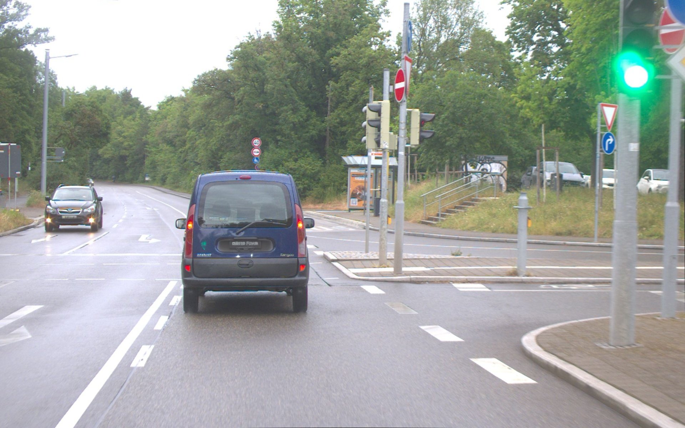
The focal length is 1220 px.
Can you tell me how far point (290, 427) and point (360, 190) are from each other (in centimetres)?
5295

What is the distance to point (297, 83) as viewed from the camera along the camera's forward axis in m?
75.5

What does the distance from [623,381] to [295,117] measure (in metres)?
70.8

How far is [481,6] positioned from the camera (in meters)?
79.4

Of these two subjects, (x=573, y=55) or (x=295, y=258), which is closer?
(x=295, y=258)

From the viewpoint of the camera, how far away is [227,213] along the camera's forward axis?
50.0 ft

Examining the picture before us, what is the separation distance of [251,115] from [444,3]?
47.0 ft

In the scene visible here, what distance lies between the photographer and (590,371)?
32.5 ft

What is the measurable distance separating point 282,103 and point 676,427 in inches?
2839

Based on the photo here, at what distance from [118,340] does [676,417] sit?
21.2 ft

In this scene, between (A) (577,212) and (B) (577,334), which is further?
(A) (577,212)

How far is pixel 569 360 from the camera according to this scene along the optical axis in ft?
34.5

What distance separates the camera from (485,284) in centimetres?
2009

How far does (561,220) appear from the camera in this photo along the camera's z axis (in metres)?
36.8

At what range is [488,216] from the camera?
40913 millimetres

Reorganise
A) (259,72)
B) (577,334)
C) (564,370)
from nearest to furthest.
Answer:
(564,370) < (577,334) < (259,72)

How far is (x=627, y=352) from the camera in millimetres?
10917

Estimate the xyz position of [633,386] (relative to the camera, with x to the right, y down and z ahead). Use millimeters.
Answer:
(2188, 1311, 9120)

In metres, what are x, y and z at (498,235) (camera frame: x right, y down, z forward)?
(4.51, 0.73, 34.89)

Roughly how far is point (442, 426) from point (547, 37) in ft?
149

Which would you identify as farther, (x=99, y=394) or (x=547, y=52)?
(x=547, y=52)

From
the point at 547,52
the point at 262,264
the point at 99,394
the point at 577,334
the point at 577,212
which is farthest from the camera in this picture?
the point at 547,52

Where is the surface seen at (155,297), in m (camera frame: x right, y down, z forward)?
(-2.64, 1.26, 17.51)
